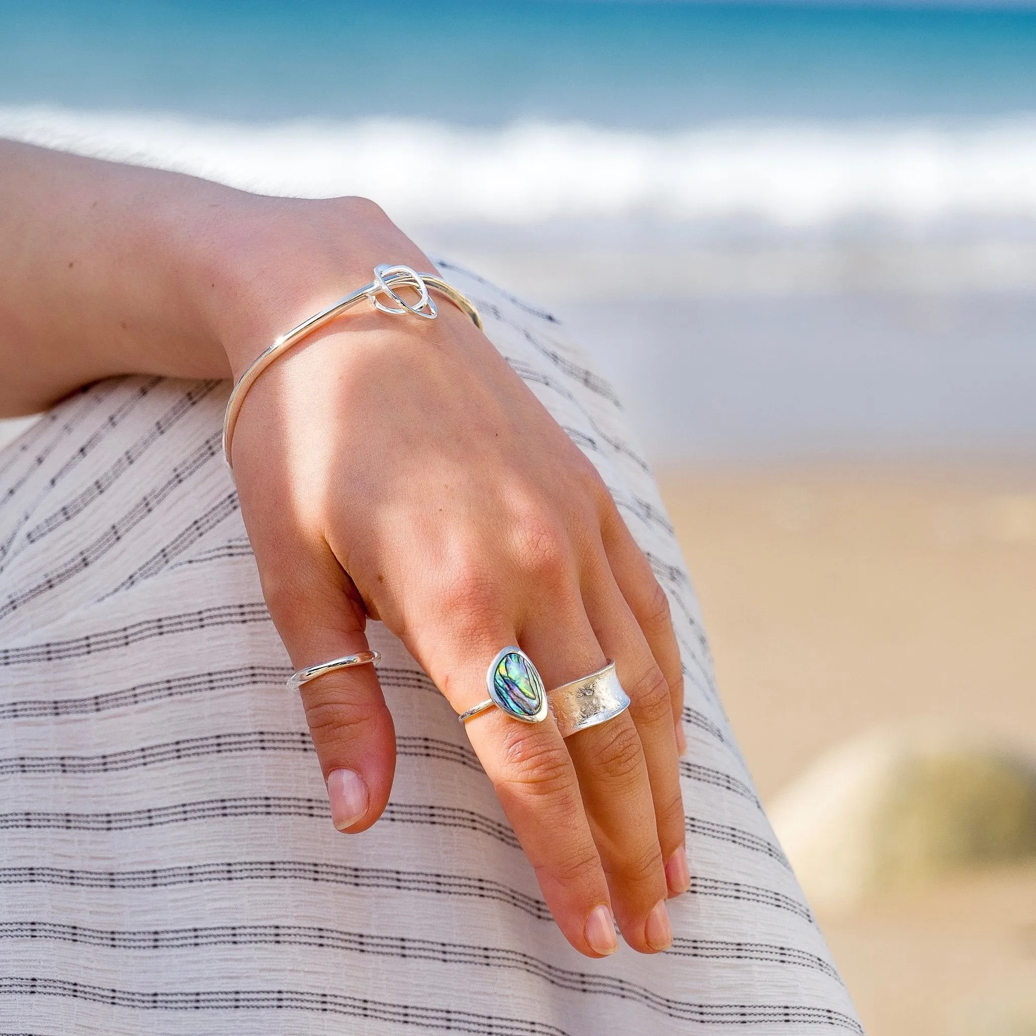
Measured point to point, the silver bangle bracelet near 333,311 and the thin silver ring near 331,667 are 0.087 metres apart.
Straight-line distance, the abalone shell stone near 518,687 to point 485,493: 0.045 metres.
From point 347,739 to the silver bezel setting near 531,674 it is 0.043 metres.
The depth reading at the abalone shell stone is 0.379 metres.
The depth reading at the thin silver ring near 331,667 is 0.385 metres.
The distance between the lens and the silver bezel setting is 0.383 metres.
